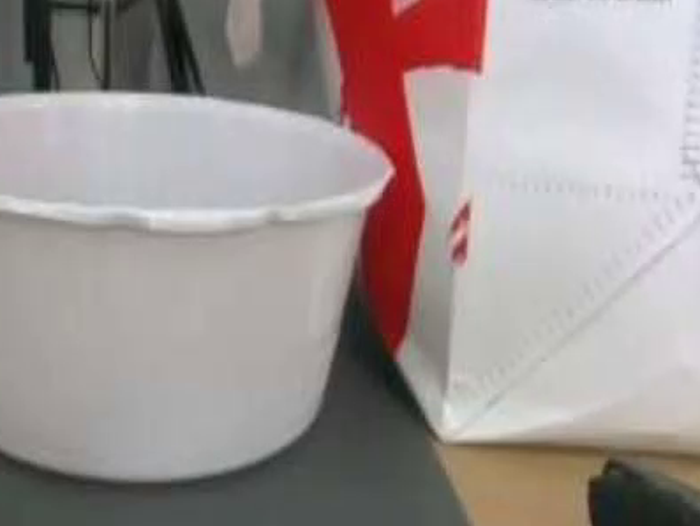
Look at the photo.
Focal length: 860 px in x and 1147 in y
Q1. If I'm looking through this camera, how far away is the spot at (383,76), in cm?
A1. 43.7 cm

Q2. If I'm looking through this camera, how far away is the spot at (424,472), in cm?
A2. 39.4 cm

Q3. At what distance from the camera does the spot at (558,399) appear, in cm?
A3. 42.9 cm

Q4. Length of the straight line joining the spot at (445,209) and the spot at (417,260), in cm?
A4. 2.6 cm

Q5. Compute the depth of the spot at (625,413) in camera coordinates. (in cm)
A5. 43.5 cm

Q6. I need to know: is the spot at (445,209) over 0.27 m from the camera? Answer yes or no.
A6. Yes

